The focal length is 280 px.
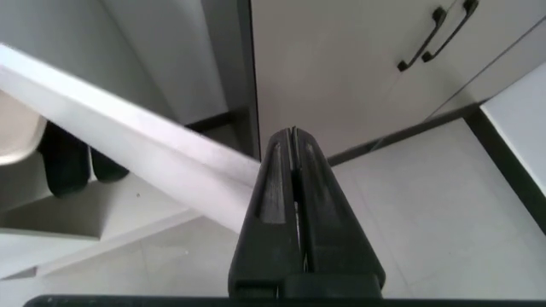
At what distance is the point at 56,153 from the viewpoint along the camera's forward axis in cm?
55.5

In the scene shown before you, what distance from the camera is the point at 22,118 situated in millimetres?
343

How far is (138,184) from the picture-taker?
0.812 meters

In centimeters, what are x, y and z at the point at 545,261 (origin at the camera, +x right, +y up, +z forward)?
(93.5, -37.5, 94.7)

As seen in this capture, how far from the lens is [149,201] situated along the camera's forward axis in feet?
2.648

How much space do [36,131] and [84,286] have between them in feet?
2.321

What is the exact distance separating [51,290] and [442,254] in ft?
4.031

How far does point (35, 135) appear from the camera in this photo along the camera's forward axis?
344mm

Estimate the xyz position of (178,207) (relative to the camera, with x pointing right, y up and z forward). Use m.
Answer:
(-0.267, -0.162, 0.809)

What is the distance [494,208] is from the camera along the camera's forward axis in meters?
0.984

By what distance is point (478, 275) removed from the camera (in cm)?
92.1

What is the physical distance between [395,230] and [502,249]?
15.01 inches

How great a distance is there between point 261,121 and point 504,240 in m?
1.026

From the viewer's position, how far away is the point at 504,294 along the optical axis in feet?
2.927

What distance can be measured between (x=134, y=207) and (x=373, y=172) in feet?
2.577

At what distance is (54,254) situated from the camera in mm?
721

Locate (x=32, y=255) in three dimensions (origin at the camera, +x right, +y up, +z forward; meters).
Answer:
(-0.574, -0.251, 0.671)

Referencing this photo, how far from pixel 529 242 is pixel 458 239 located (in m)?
0.259
